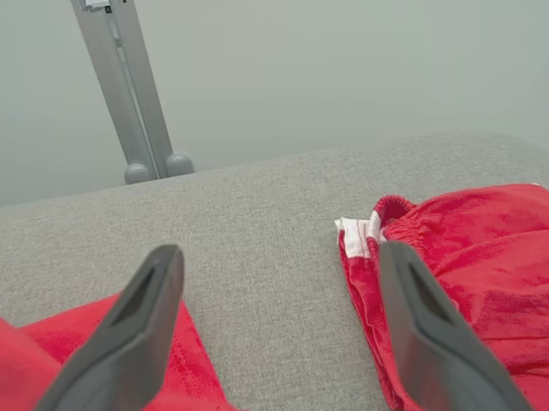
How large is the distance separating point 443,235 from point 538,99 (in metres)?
0.633

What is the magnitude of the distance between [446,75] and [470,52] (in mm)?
47

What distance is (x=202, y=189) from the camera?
44.9 centimetres

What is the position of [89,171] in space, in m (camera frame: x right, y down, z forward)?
(-0.286, -0.053, 0.764)

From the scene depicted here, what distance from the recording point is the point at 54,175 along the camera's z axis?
75.9cm

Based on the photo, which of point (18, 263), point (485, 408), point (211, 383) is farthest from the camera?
point (18, 263)

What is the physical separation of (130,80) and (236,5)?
0.592 ft

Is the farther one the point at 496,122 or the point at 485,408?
the point at 496,122

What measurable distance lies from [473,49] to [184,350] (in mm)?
676

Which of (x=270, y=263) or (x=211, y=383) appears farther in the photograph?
(x=270, y=263)

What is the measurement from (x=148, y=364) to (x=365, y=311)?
22.7 centimetres

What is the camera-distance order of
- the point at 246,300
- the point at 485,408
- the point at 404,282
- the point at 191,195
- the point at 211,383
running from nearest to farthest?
1. the point at 485,408
2. the point at 404,282
3. the point at 211,383
4. the point at 246,300
5. the point at 191,195

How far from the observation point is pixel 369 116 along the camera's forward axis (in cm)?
79.5

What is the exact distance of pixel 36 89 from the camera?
68.7cm

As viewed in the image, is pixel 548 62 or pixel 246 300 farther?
pixel 548 62

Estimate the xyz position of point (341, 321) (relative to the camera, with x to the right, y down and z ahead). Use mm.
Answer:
(40, 70, 299)

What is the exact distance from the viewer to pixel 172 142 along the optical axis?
2.527 ft

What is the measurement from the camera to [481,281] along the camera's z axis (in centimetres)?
26.1

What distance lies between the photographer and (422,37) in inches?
29.03

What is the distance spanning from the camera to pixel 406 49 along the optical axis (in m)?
0.744

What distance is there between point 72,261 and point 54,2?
42.0cm

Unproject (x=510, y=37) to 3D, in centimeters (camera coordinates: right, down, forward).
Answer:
(35.2, -25.1, 75.8)

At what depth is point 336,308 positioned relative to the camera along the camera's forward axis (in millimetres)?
308
